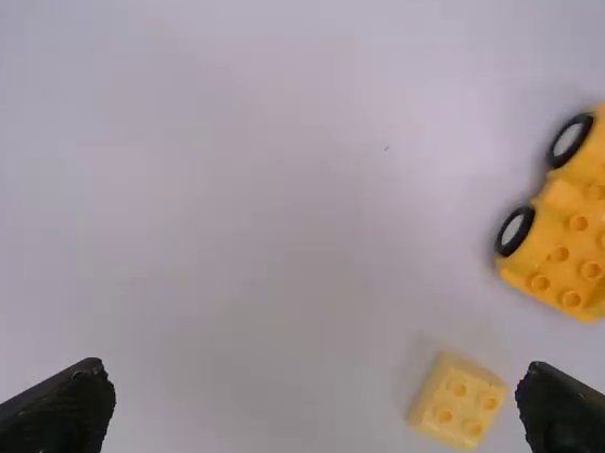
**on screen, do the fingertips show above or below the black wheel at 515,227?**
In the frame, the fingertips are below the black wheel at 515,227.

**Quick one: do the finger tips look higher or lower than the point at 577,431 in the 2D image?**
The finger tips are higher in the 2D image.

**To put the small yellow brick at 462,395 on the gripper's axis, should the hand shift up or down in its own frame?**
It's down in the gripper's frame.

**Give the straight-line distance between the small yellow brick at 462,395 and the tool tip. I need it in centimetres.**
That's about 14.8 cm.

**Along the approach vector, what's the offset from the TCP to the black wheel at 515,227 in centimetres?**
11.9 cm more.

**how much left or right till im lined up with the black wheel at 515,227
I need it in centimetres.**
10.1 cm right, roughly.

